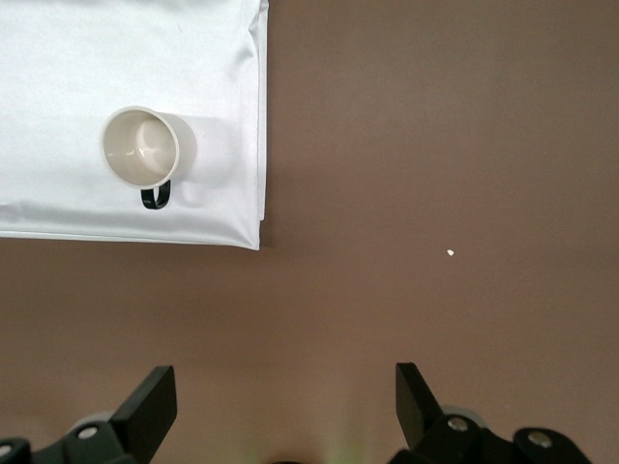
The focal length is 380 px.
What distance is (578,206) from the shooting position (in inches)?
20.98

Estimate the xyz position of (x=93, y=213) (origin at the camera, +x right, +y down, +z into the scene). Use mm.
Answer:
(-315, -29, 536)

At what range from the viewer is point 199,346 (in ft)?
1.97

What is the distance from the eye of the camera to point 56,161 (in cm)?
52.2

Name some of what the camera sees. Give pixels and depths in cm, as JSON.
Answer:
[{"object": "white mug", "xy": [141, 147], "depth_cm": 51.8}]

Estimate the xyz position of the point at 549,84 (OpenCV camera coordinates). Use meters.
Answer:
(0.316, -0.198, 0.492)

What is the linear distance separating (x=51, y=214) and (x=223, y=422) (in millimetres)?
430

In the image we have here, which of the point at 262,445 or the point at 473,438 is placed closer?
the point at 473,438

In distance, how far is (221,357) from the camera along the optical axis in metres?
0.60

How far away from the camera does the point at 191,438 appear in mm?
646

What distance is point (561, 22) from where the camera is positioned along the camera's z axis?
0.47 metres

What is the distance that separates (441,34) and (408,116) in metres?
0.11

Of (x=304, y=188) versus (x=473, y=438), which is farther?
(x=304, y=188)

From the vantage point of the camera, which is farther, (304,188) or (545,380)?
(545,380)

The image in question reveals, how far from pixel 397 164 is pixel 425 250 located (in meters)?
0.14

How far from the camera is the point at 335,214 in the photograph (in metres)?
0.54

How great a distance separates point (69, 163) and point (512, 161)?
62.1cm

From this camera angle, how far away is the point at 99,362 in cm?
60.9
